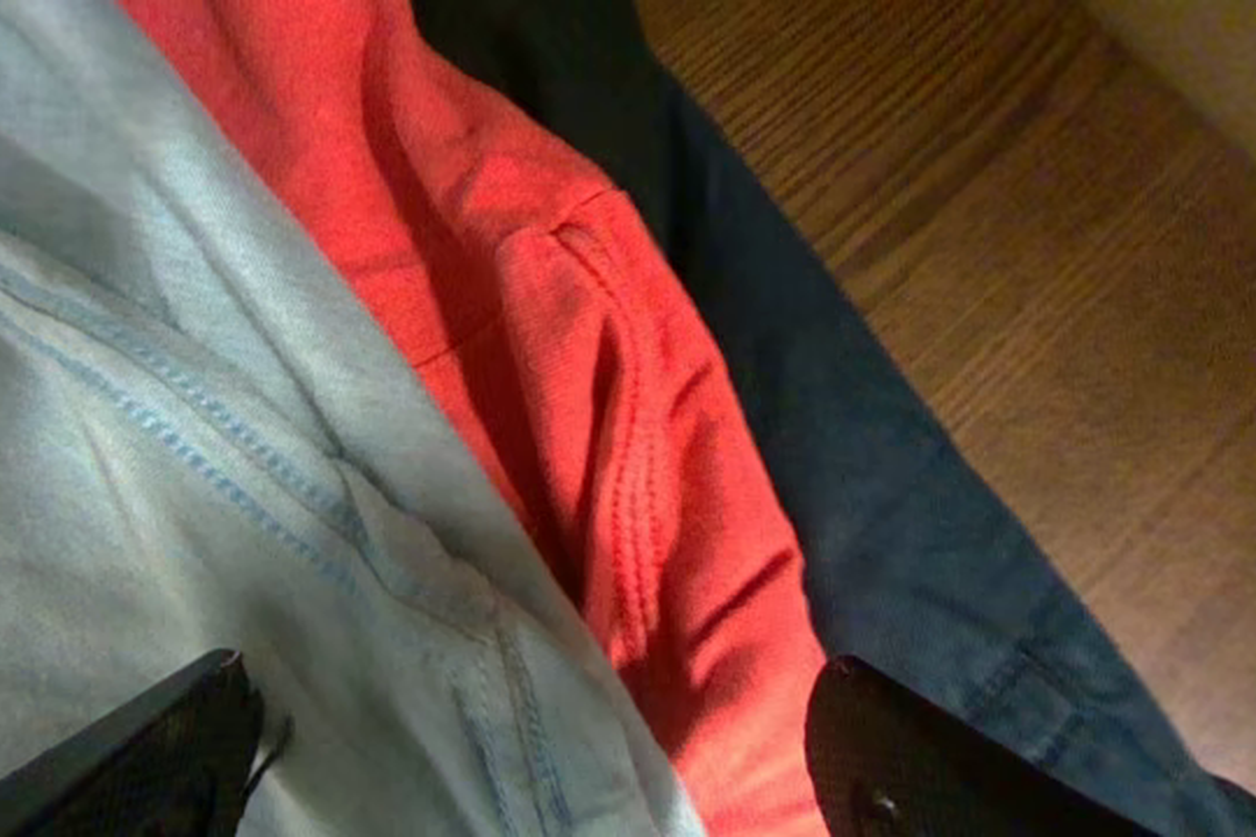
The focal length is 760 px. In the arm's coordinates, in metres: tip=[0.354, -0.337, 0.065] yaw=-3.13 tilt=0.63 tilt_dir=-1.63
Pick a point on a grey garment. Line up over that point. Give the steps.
Grey garment: pixel (136, 473)
Going straight down, the gripper lands at: (525, 681)
Offset right in the image ≈ -0.062 m
Offset up in the image ≈ 0.030 m
Image right, in the arm's axes = (cos(yaw), sin(yaw)) = (cos(-3.13), sin(-3.13)) = (-1.000, -0.012)
Image up, in the arm's axes = (-sin(yaw), cos(yaw)) = (0.012, -1.000)
Move = offset right × image right + offset up × image up = -0.062 × (-1.000, -0.012) + 0.030 × (0.012, -1.000) = (0.062, -0.029) m
New position = tip + move = (0.354, -0.337) + (0.062, -0.029) = (0.416, -0.366) m
Length of the move = √(0.062² + (-0.029)²) = 0.068 m
Lined up already (within 0.02 m)? 0.068 ≥ 0.02, so no
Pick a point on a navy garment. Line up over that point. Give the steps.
Navy garment: pixel (943, 601)
Going straight down, the gripper lands at: (525, 681)
Offset right in the image ≈ 0.077 m
Offset up in the image ≈ 0.011 m
Image right, in the arm's axes = (cos(yaw), sin(yaw)) = (cos(-3.13), sin(-3.13)) = (-1.000, -0.012)
Image up, in the arm's axes = (-sin(yaw), cos(yaw)) = (0.012, -1.000)
Move = offset right × image right + offset up × image up = 0.077 × (-1.000, -0.012) + 0.011 × (0.012, -1.000) = (-0.077, -0.012) m
New position = tip + move = (0.354, -0.337) + (-0.077, -0.012) = (0.277, -0.349) m
Length of the move = √((-0.077)² + (-0.012)²) = 0.078 m
Lined up already (within 0.02 m)? 0.078 ≥ 0.02, so no
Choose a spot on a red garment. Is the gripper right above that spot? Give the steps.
Red garment: pixel (477, 231)
Going straight down, the gripper lands at: (525, 681)
Offset right in the image ≈ -0.009 m
Offset up in the image ≈ 0.074 m
Image right, in the arm's axes = (cos(yaw), sin(yaw)) = (cos(-3.13), sin(-3.13)) = (-1.000, -0.012)
Image up, in the arm's axes = (-sin(yaw), cos(yaw)) = (0.012, -1.000)
Move = offset right × image right + offset up × image up = -0.009 × (-1.000, -0.012) + 0.074 × (0.012, -1.000) = (0.010, -0.074) m
New position = tip + move = (0.354, -0.337) + (0.010, -0.074) = (0.364, -0.411) m
Length of the move = √(0.010² + (-0.074)²) = 0.075 m
Lined up (within 0.02 m)? 0.075 ≥ 0.02, so no
